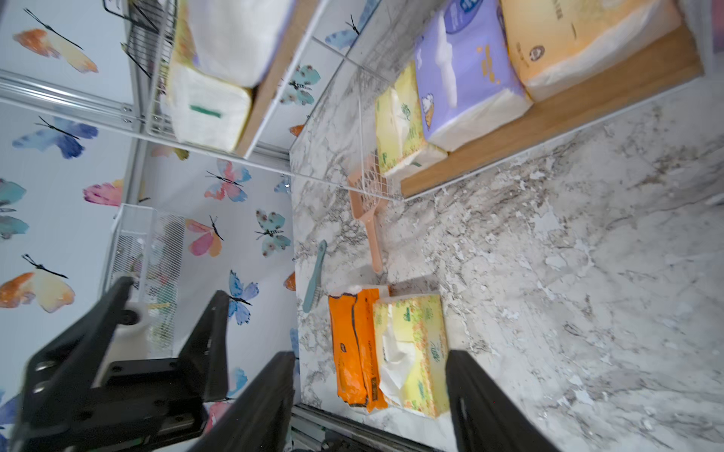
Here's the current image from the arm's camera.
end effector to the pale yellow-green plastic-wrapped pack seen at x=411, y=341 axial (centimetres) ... 15.0
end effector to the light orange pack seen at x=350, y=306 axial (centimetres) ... 22.6
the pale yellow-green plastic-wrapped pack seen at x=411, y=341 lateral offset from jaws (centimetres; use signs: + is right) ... +5.5
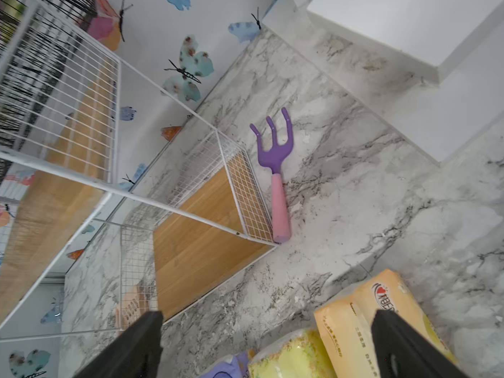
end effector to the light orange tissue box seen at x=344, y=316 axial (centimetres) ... 9.7
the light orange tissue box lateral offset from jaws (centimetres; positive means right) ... +7.9
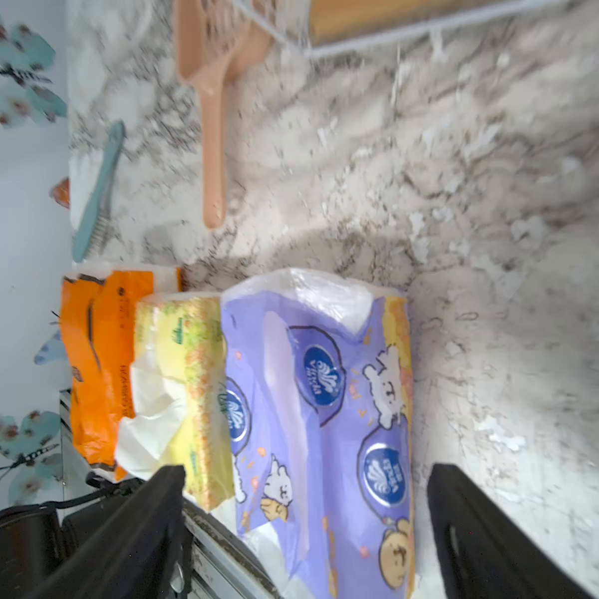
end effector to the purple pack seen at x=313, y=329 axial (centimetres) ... 5.1
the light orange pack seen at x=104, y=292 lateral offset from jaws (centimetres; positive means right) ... -14.6
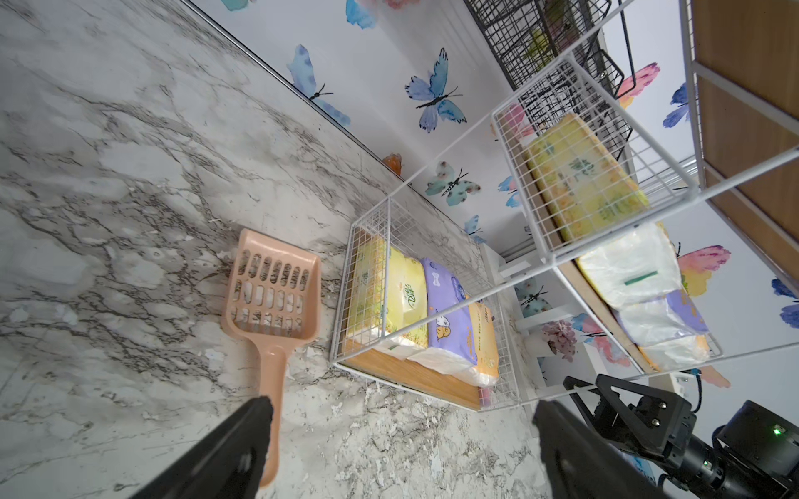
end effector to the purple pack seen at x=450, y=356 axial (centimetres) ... 20.3
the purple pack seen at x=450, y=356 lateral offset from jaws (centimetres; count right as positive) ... +6.1
